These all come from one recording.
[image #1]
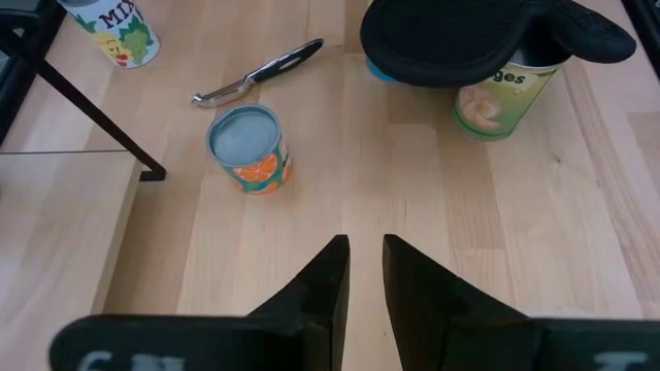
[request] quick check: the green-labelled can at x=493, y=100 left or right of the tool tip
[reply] right
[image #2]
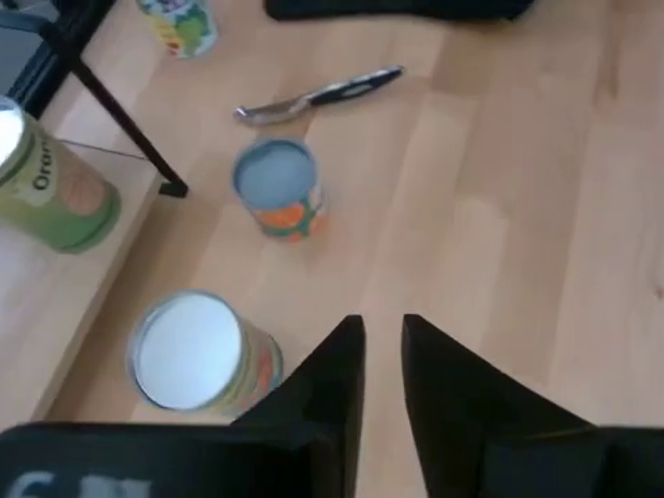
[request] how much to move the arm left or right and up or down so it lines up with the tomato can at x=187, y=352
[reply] 3.7 in left, then 3.1 in down
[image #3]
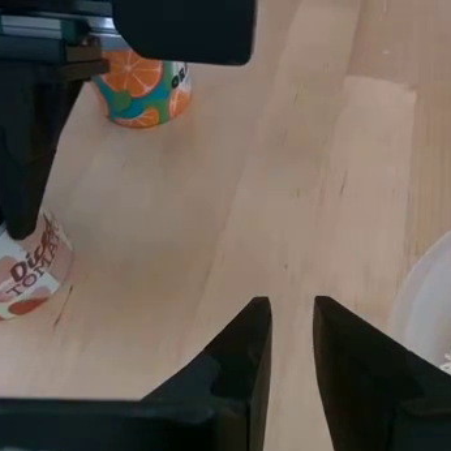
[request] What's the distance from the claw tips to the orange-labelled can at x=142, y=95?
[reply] 7.4 in
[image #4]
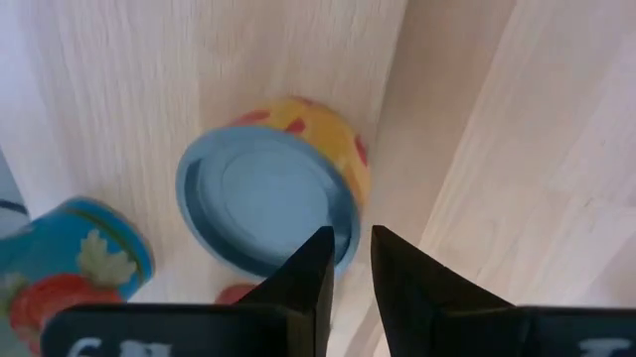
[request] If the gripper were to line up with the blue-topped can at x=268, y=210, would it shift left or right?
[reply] left
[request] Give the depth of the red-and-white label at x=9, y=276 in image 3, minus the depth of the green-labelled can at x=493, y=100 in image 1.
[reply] -3.9 in
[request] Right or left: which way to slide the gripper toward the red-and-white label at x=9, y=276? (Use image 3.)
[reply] left
